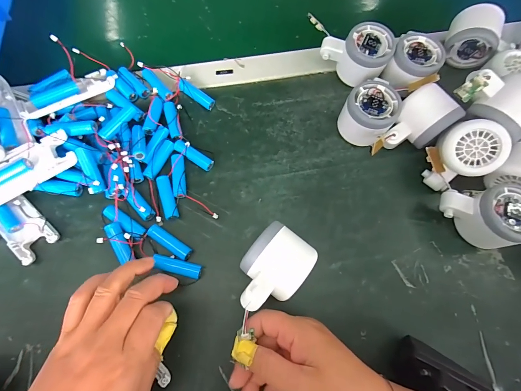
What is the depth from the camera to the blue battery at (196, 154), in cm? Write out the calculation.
Edges: (175, 141), (212, 167)
Actual size across the view ≈ 5.3 cm
Apparent size = √((212 − 175)² + (167 − 141)²) = 45 px
Focal length ≈ 270 px
Distance from the camera = focal length × actual size / apparent size = 270 × 5.3 / 45 = 31.8 cm
